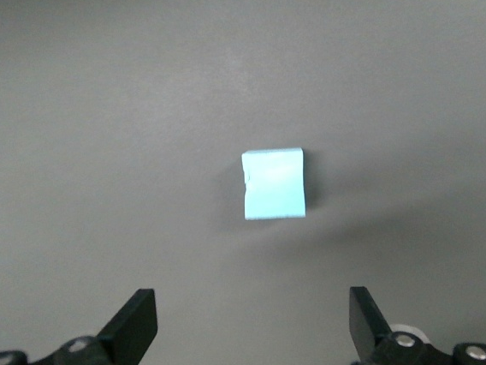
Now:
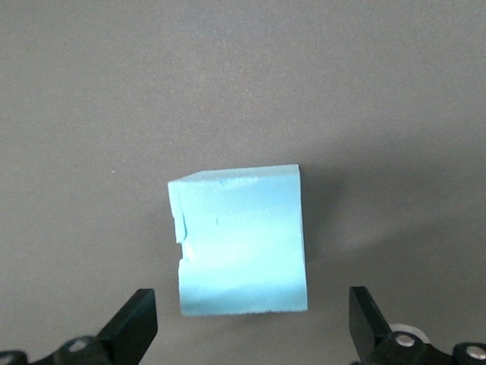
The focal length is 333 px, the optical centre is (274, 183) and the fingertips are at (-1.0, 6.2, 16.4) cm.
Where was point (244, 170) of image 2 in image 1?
[274, 149]
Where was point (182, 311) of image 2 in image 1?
[247, 217]
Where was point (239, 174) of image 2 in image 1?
[273, 151]
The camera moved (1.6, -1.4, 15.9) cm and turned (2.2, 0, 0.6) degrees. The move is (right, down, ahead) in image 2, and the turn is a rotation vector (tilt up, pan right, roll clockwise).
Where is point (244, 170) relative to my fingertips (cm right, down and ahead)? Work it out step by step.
Same point in image 1: (274, 149)
Lens distortion: small
With the camera's turn undone = (274, 149) rotated by (-2.2, 0, -0.6) degrees = (274, 162)
Parallax in x = 274 - 244 = 30 px
Pixels from centre = 274 - 274 = 0 px
Depth = (focal length × move right - pixels from centre × move ahead) / parallax = (333 × 1.6 - 0 × 15.9) / 30 = (532.8 - 0) / 30 = 532.8 / 30 = 17.8 cm
Right of the camera = (x - centre x) × depth / focal length = (244 - 274) × 17.8 / 333 = -1.6 cm
Down from the camera = (y - centre y) × depth / focal length = (170 - 183) × 17.8 / 333 = -0.7 cm
Offset = (right, down, depth) - fingertips = (-1.6, -0.7, 17.8) - (-1.0, 6.2, 16.4) = (-0.6, -6.9, 1.4) cm
Between the fingers? no
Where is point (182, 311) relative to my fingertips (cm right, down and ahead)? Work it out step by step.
Same point in image 1: (247, 217)
Lens distortion: small
With the camera's turn undone = (247, 217) rotated by (-2.2, 0, -0.6) degrees = (247, 230)
Parallax in y = 230 - 311 = -81 px
Pixels from centre = 230 - 183 = 47 px
Depth = (focal length × move down - pixels from centre × move ahead) / parallax = (333 × (-1.4) - 47 × 15.9) / (-81) = (-466.2 - 747.3) / (-81) = -1213.5 / (-81) = 15.0 cm
Right of the camera = (x - centre x) × depth / focal length = (182 - 274) × 15.0 / 333 = -4.1 cm
Down from the camera = (y - centre y) × depth / focal length = (311 - 183) × 15.0 / 333 = 5.8 cm
Offset = (right, down, depth) - fingertips = (-4.1, 5.8, 15.0) - (-1.0, 6.2, 16.4) = (-3.1, -0.4, -1.4) cm
Between the fingers? maybe
